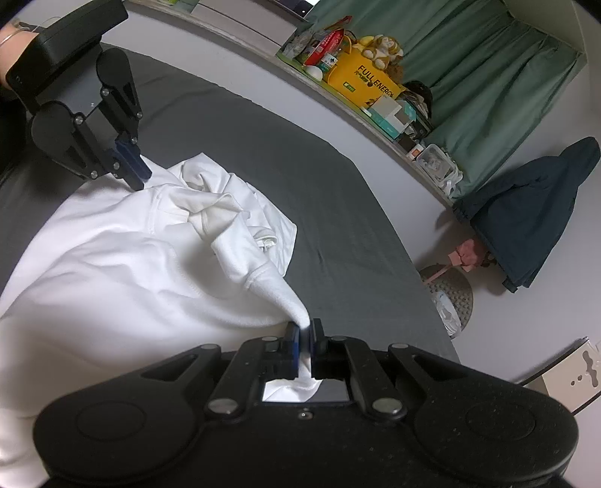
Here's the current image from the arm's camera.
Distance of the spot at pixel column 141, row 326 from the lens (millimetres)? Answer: 160 mm
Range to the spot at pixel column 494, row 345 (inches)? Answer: 55.1 in
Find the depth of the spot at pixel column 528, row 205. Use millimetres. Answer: 1108 mm
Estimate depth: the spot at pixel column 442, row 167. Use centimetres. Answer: 122.4 cm
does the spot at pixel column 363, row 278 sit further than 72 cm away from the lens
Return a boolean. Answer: False
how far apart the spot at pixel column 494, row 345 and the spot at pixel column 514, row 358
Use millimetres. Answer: 166 mm
